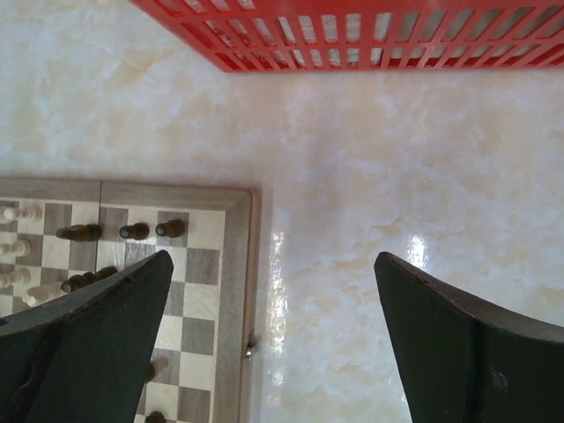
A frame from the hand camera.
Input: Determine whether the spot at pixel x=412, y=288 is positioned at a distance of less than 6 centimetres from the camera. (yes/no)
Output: No
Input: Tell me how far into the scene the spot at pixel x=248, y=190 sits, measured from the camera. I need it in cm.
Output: About 29.7 centimetres.
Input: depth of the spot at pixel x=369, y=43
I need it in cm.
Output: Roughly 24.2 centimetres from the viewpoint.
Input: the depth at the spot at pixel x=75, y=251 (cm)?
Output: It's about 32.0 centimetres away.
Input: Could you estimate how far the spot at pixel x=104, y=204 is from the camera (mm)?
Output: Depth: 316 millimetres.
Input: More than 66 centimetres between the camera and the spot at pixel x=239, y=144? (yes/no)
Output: No
